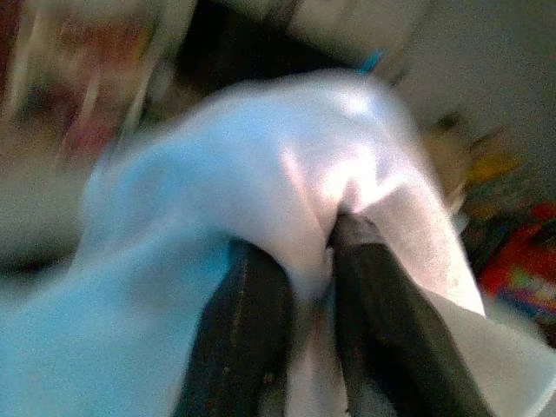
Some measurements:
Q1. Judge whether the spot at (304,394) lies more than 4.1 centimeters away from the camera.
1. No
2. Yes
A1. 2. Yes

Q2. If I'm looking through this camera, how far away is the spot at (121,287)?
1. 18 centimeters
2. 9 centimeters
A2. 2. 9 centimeters

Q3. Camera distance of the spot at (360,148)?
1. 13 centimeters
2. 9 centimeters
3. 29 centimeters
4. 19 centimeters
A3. 2. 9 centimeters

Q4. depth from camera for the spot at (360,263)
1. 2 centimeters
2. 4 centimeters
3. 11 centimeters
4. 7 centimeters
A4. 4. 7 centimeters

